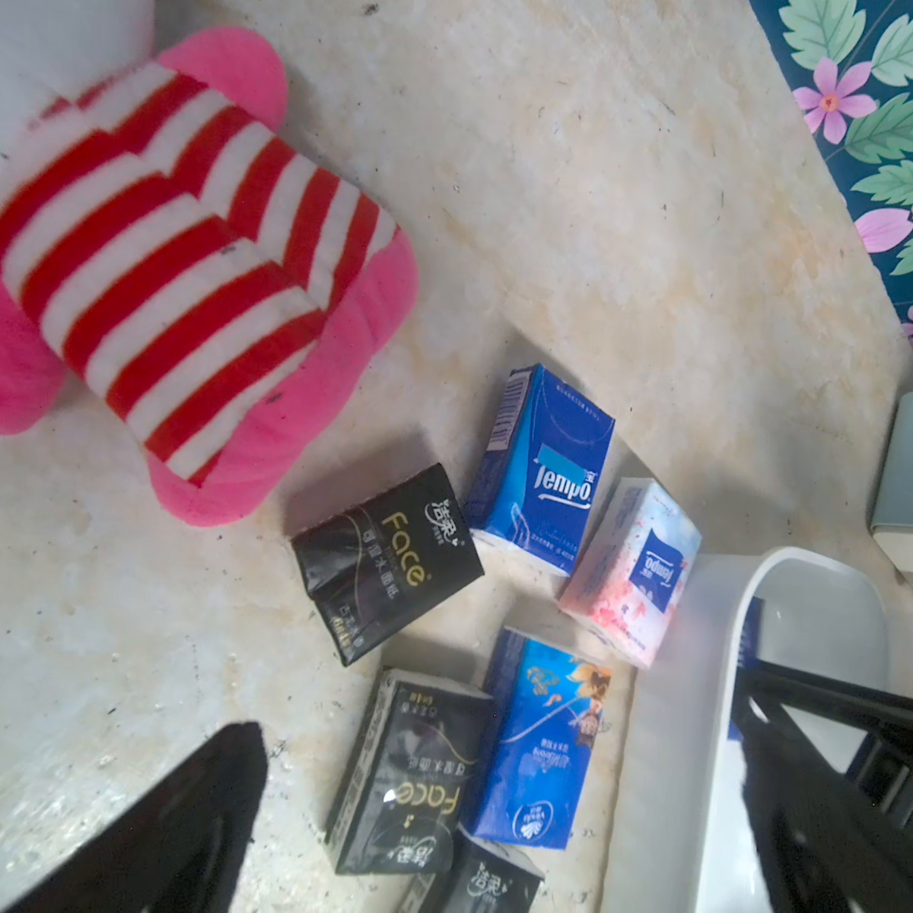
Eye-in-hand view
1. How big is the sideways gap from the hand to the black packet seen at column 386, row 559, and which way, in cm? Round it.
It comes to 5 centimetres to the left.
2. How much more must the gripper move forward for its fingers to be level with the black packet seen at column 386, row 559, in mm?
About 87 millimetres along the axis.
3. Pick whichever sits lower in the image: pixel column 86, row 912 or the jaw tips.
In the image, pixel column 86, row 912 appears lower than the jaw tips.
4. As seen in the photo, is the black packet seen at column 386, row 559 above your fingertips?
Yes.
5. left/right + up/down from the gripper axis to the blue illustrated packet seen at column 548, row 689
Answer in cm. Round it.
Move 1 centimetre to the right and 9 centimetres down.
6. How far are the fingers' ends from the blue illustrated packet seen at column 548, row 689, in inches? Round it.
About 5 inches.
